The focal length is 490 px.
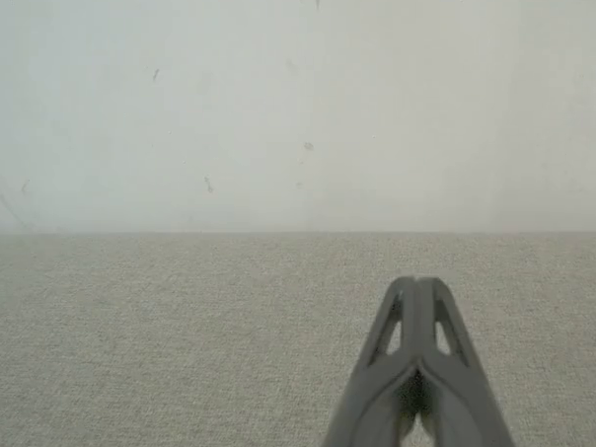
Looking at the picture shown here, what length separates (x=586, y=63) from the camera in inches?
17.45

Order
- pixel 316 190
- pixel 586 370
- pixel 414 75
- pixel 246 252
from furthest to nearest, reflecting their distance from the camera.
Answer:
pixel 316 190 → pixel 414 75 → pixel 246 252 → pixel 586 370

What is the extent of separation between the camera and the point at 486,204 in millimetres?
539

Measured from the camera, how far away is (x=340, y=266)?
1.290ft

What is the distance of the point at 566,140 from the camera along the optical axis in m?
0.483

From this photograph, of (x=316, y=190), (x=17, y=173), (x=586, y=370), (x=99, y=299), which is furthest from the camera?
(x=17, y=173)

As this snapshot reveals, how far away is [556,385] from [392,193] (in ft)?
1.123

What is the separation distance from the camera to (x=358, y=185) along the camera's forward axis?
22.31 inches

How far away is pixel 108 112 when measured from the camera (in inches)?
23.46

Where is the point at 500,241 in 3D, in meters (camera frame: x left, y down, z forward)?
(-0.177, 0.016, 0.404)

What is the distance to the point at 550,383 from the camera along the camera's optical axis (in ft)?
0.811

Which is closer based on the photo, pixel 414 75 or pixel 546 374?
pixel 546 374

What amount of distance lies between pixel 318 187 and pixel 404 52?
7.18 inches

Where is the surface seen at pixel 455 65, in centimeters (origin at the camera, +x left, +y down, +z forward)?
(-15.8, -16.3, 47.8)

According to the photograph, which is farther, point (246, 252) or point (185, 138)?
point (185, 138)

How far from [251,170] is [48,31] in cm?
24.2

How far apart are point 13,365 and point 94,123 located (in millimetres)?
344

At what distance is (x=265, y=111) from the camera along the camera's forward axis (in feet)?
1.807

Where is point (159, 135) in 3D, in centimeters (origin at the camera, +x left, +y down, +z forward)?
(15.0, -9.8, 59.4)

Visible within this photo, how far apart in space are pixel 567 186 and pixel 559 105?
0.321 feet

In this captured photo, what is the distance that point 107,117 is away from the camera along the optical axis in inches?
23.62

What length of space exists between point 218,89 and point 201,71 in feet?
0.077

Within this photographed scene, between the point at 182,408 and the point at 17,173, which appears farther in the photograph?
the point at 17,173
